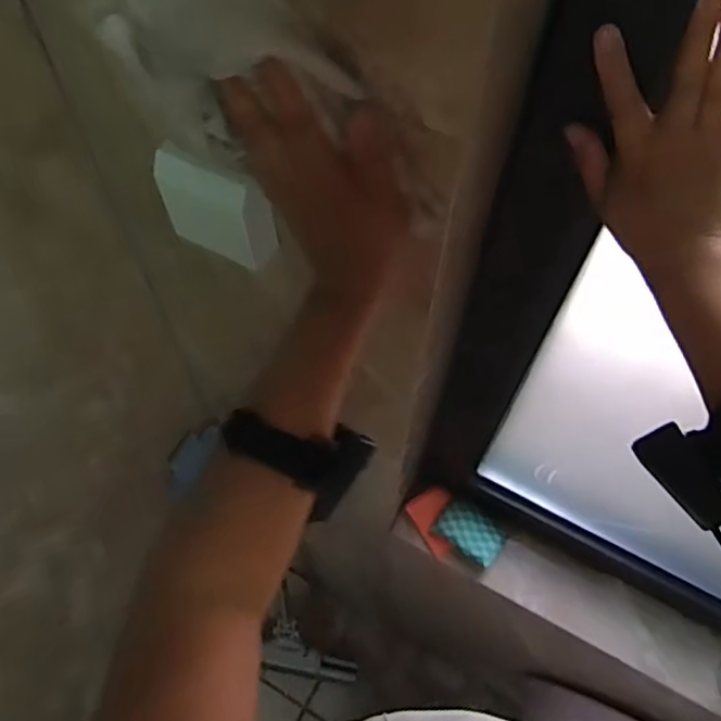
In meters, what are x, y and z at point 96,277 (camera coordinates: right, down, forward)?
(-0.282, -0.089, 0.677)

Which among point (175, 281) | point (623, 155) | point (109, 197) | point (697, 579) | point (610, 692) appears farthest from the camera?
point (610, 692)

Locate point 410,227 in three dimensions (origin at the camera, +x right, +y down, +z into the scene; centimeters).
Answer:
(3.3, -8.6, 40.9)

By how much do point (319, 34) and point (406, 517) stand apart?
0.849 m

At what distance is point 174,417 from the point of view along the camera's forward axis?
86.7 centimetres

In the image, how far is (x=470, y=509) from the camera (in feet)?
3.413

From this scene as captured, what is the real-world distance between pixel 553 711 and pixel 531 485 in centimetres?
54.9

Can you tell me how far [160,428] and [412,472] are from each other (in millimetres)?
410

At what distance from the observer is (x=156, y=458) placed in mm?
879

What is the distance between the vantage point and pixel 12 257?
22.80 inches

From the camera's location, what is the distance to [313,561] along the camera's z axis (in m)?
1.685

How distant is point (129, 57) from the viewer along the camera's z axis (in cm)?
34.9

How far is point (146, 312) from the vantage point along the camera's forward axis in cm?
75.2

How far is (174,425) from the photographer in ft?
2.866

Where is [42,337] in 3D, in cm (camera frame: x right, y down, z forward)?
(-32.7, -2.4, 65.4)

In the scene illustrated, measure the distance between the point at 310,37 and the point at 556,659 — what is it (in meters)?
1.154

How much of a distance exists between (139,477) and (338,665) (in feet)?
3.540

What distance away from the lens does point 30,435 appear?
0.689m

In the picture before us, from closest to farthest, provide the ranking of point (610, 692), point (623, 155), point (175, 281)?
point (623, 155) < point (175, 281) < point (610, 692)

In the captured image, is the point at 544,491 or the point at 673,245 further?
the point at 544,491

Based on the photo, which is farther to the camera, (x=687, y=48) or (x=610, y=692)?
(x=610, y=692)

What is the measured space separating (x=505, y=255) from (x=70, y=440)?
545 mm

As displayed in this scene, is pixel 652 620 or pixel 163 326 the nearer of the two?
pixel 163 326
